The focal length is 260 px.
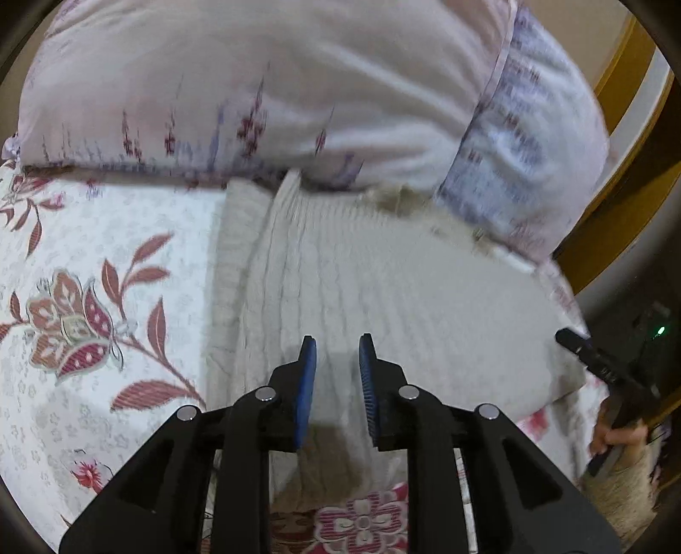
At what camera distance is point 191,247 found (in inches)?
6.33

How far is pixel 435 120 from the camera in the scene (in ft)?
0.71

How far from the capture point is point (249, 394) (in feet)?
0.25

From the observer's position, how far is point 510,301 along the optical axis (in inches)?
10.85

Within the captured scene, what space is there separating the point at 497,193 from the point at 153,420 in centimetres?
43.4

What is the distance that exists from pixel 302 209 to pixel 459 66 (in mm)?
214

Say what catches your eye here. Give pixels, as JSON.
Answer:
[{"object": "beige cable-knit sweater", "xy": [383, 290]}]

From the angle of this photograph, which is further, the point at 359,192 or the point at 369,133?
the point at 359,192

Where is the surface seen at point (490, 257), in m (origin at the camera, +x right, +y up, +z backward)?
(0.218, 0.029, -0.335)

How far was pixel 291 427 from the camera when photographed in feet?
0.22

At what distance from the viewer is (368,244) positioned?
216mm

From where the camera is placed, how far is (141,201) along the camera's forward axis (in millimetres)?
161

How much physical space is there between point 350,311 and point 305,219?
0.280 ft

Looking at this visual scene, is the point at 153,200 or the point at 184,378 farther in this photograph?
the point at 153,200

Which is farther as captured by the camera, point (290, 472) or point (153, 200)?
point (153, 200)

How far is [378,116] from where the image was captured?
0.19 metres

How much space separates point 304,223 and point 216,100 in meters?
0.12

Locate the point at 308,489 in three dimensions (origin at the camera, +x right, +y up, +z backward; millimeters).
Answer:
(-14, -95, -90)
